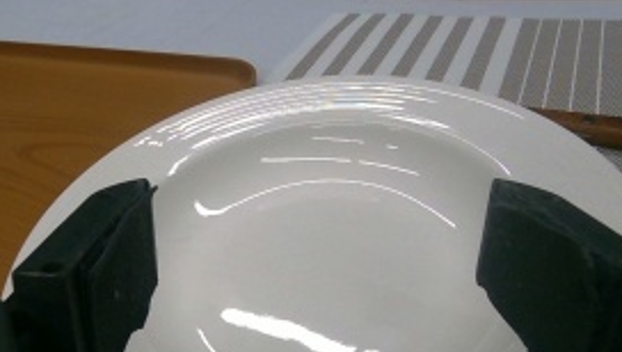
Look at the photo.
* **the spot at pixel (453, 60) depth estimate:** 13 in
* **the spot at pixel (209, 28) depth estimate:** 17 in
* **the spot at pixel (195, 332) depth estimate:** 7 in
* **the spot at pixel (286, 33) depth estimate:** 16 in
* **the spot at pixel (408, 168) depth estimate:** 9 in
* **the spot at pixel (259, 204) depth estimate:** 9 in
